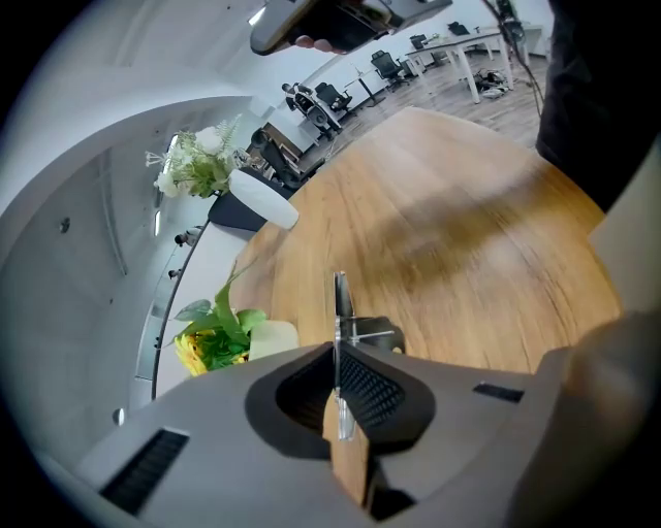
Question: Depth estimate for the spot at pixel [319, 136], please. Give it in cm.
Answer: 355.8 cm.

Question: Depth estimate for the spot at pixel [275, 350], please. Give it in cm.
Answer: 19.1 cm.

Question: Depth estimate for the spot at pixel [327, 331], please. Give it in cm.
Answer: 20.6 cm.

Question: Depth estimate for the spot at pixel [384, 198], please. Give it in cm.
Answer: 23.9 cm.

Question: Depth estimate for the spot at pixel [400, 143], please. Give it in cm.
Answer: 27.2 cm.

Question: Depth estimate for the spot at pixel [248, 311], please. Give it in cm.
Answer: 18.6 cm.

